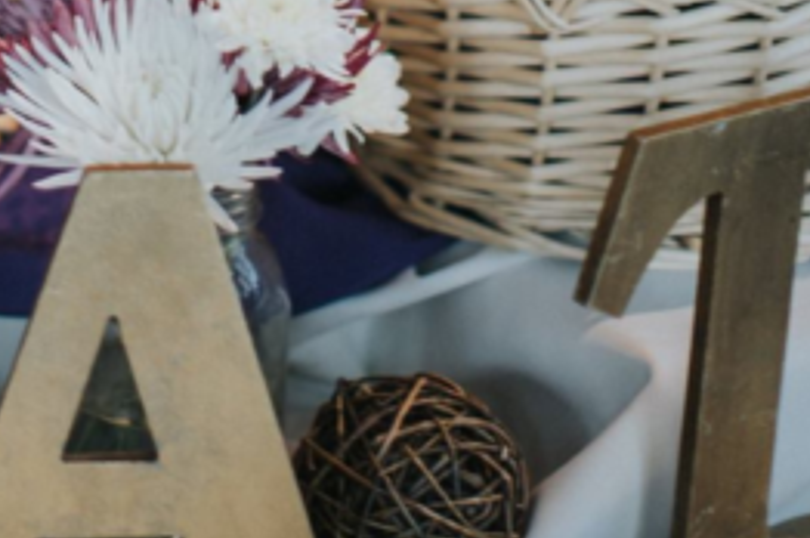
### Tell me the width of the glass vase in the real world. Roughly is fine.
0.08 m

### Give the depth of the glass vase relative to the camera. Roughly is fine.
1.18 m

